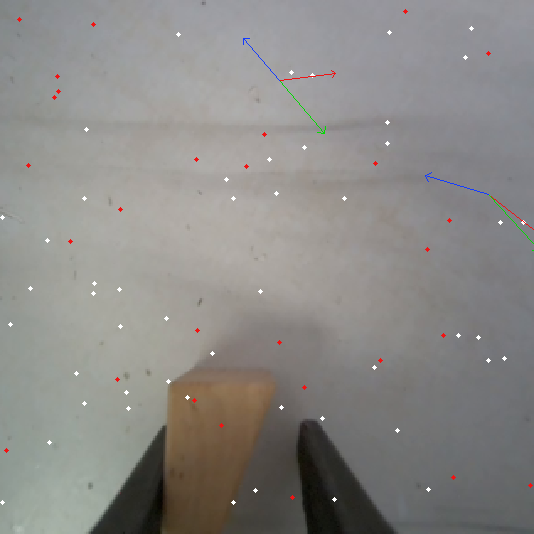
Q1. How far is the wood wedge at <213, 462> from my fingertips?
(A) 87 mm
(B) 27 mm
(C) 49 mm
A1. B

